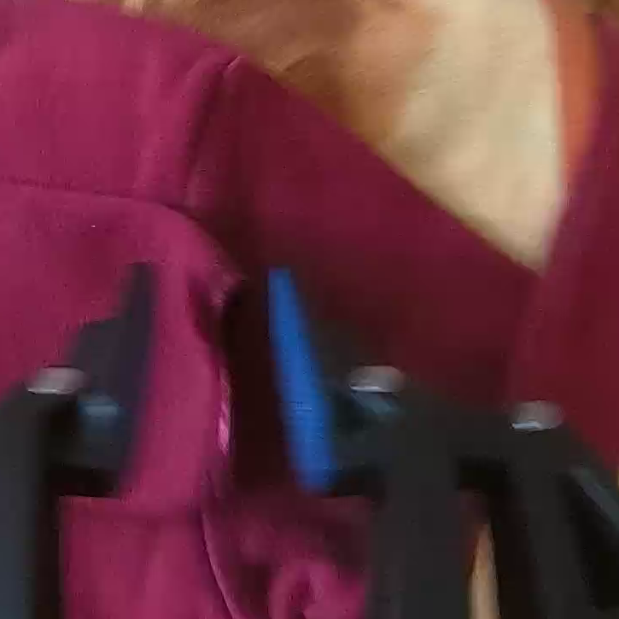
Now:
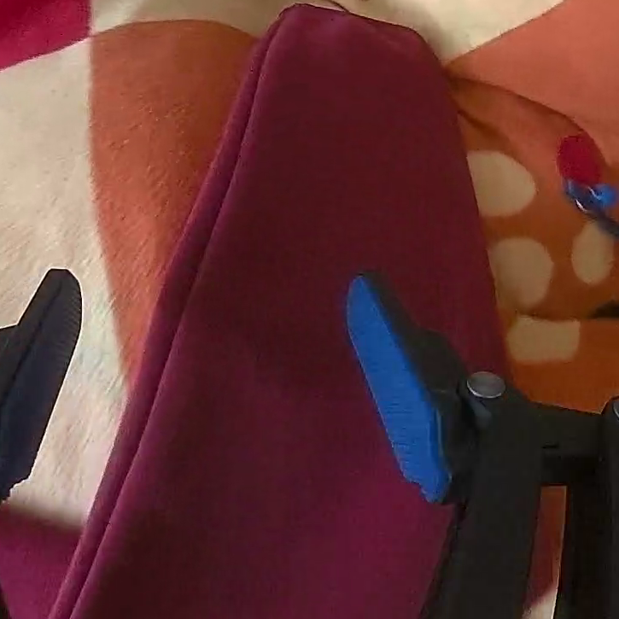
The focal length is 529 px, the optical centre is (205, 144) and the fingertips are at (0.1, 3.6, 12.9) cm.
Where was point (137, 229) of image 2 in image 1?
[577, 79]
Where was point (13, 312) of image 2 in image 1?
[500, 86]
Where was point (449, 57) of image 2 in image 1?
out of view
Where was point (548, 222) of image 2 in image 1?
out of view
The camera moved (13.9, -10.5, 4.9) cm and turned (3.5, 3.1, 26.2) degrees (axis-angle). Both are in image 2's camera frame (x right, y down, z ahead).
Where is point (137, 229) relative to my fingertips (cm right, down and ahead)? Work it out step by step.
Same point in image 1: (577, 79)
Lens distortion: too large to triangulate
Estimated depth ≈ 14.3 cm
Right of the camera = (x - centre x) · depth / focal length = (137 - 205) · 14.3 / 529 = -1.8 cm
Down from the camera = (y - centre y) · depth / focal length = (229 - 144) · 14.3 / 529 = 2.3 cm
From the fingertips = (right, down, depth) - fingertips = (-1.8, 2.3, 14.3) - (0.1, 3.6, 12.9) = (-1.9, -1.3, 1.4) cm
Is that point where the fingertips would close? no
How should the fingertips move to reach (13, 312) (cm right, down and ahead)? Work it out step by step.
Same point in image 1: (500, 86)
Lens distortion: too large to triangulate
Estimated depth ≈ 13.8 cm
Right of the camera ≈ -5.5 cm
Down from the camera ≈ 4.8 cm
From the fingertips = (right, down, depth) - fingertips = (-5.5, 4.8, 13.8) - (0.1, 3.6, 12.9) = (-5.6, 1.2, 0.9) cm
Is that point where the fingertips would close? no
